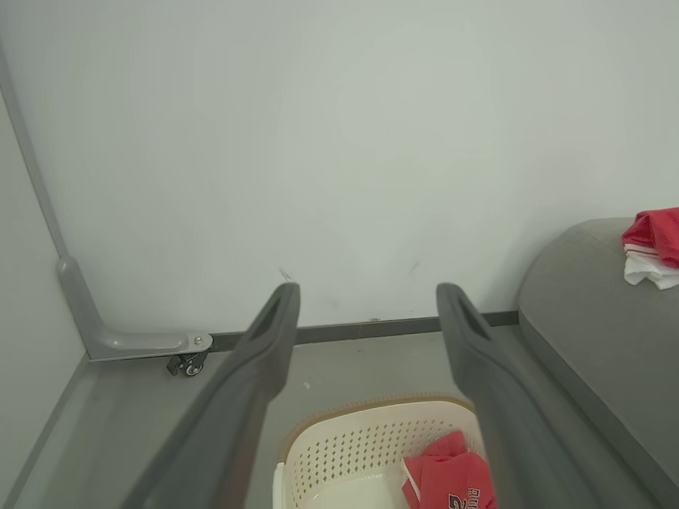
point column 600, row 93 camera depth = 22.4 in
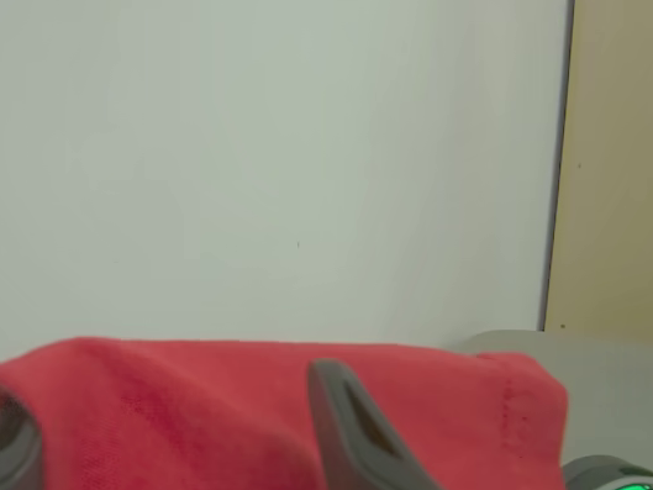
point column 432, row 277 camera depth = 49.1 in
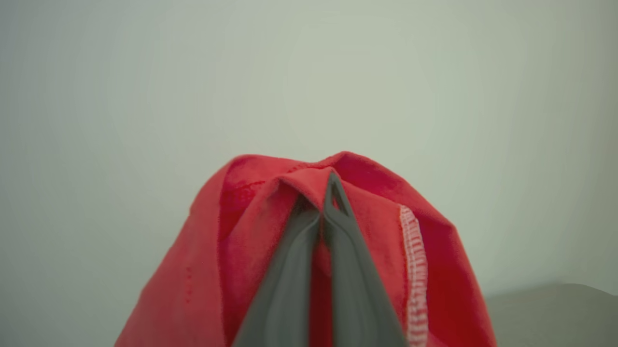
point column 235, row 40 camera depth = 13.0 in
